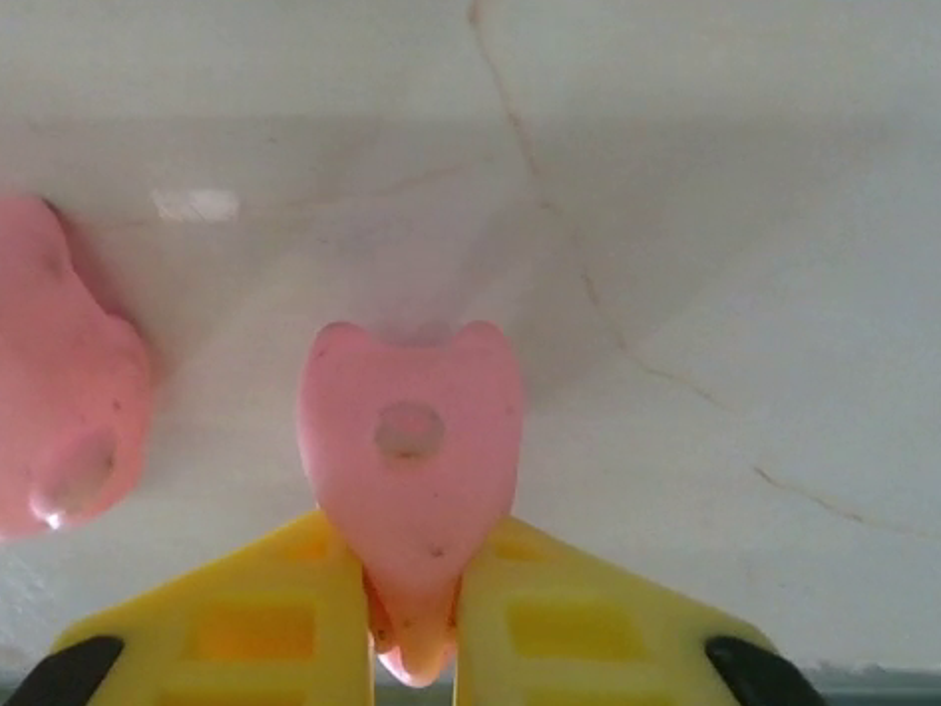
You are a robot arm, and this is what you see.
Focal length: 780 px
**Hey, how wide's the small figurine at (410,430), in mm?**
Roughly 20 millimeters.

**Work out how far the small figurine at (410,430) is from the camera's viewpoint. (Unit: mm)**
Roughly 78 millimeters.

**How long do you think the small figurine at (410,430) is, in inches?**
Roughly 1.4 inches.

